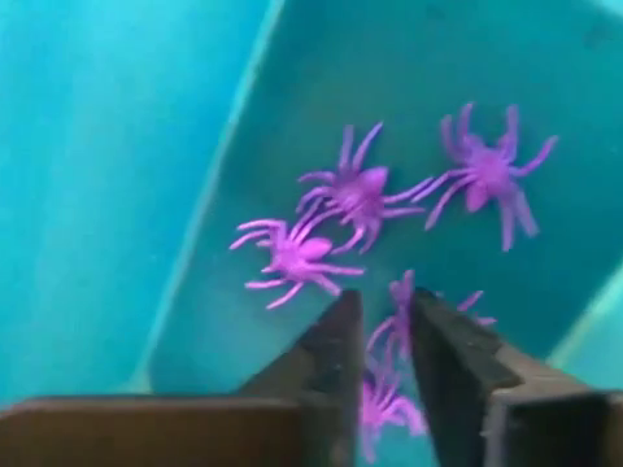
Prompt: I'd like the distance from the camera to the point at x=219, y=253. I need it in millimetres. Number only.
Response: 126

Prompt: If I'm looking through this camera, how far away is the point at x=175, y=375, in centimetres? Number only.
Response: 14.3

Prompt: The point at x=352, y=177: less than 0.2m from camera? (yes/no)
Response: yes

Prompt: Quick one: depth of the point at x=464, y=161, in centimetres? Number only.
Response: 10.2

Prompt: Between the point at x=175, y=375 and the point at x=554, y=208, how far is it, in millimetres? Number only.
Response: 126

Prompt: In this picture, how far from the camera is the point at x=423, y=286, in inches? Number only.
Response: 4.5

